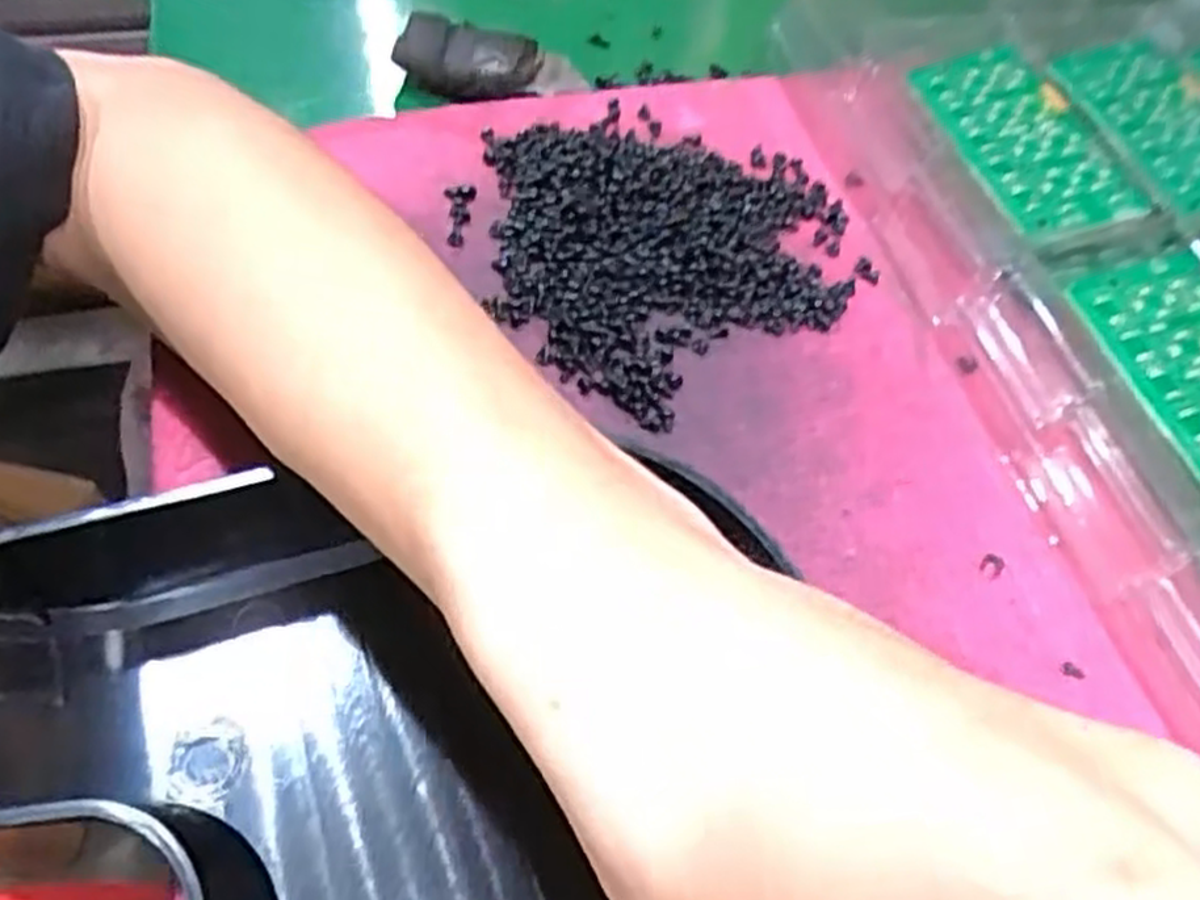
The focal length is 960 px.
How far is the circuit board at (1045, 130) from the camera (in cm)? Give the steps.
Edge pixels: (911, 73), (1151, 210)
Physical size ≈ 9.9 cm
Size in pixels = √((1151 − 911)² + (210 − 73)²) = 276 px
Distance = focal length × physical size ÷ size in pixels = 960 × 9.9 ÷ 276 = 34.4 cm
